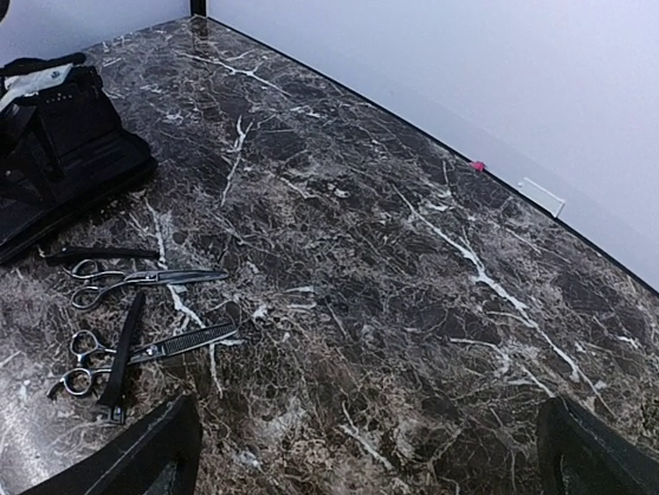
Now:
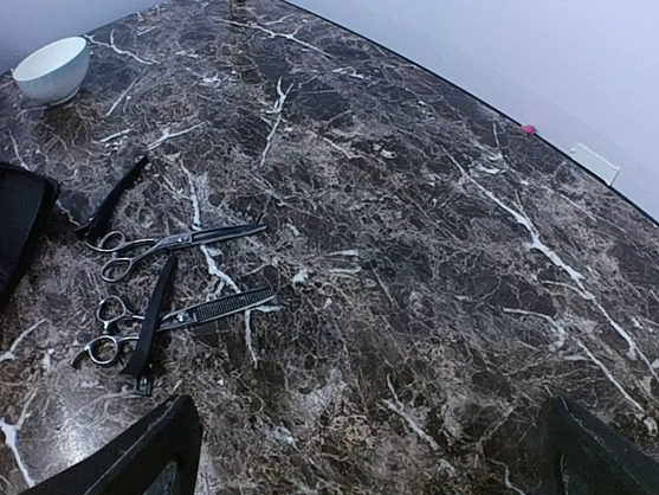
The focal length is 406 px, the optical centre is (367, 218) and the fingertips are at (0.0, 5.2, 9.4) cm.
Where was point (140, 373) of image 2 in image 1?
[114, 403]
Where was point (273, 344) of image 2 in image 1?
[237, 375]
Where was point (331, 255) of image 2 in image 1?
[289, 291]
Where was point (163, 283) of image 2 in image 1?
[133, 319]
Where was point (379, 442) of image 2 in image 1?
[337, 463]
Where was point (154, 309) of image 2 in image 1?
[125, 343]
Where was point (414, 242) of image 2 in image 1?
[366, 278]
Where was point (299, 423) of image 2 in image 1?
[263, 448]
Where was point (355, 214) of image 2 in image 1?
[310, 253]
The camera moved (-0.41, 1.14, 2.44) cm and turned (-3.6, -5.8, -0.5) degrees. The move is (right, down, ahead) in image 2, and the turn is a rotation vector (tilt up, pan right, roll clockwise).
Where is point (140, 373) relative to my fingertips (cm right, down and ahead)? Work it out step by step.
Match in image 1: (114, 403)
Lens distortion: too large to triangulate
Depth by eye: about 22.2 cm
Right of the camera: about -14.7 cm
Down from the camera: about 10.0 cm
Offset = (right, down, depth) - fingertips = (-14.7, 10.0, 22.2) - (0.0, 5.2, 9.4) = (-14.7, 4.8, 12.8) cm
Between the fingers? no
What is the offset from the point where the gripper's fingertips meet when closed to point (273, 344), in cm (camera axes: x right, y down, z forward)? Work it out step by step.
Match in image 1: (237, 375)
Lens distortion: too large to triangulate
Depth by eye: about 26.7 cm
Right of the camera: about -6.5 cm
Down from the camera: about 8.6 cm
Offset = (right, down, depth) - fingertips = (-6.5, 8.6, 26.7) - (0.0, 5.2, 9.4) = (-6.5, 3.4, 17.3) cm
Between the fingers? no
